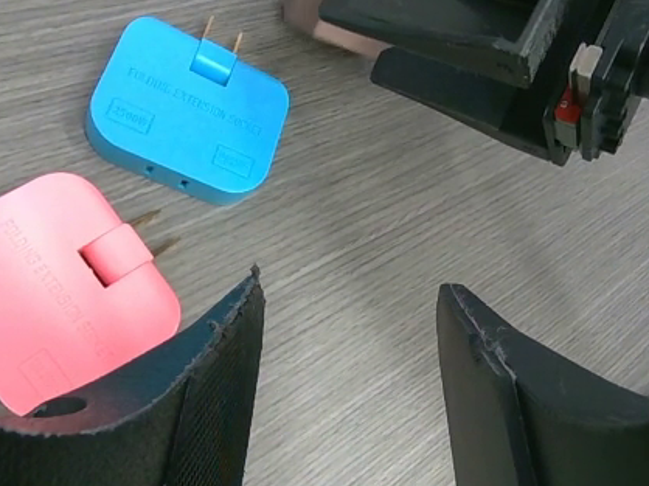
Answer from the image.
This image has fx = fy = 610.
ok so the flat blue adapter at x=190, y=109 and the flat red adapter at x=42, y=291, which one is further away from the camera in this shot
flat blue adapter
Please give distance of the flat red adapter at x=42, y=291 from the flat blue adapter at x=190, y=109. Use inches. Just the number.
3.2
How wide should I open the fingers to get around the flat blue adapter at x=190, y=109 in inches? Just the number.
2.6
